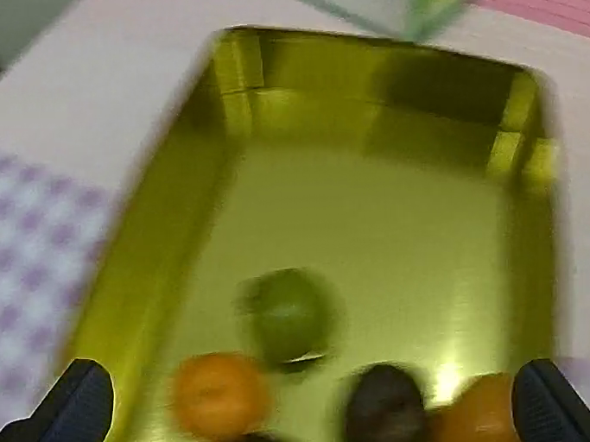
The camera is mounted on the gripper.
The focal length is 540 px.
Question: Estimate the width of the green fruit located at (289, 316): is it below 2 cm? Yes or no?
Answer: No.

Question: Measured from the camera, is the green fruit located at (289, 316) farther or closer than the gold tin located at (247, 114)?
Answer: Closer.

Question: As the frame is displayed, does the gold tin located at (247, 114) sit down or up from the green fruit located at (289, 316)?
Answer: Up.

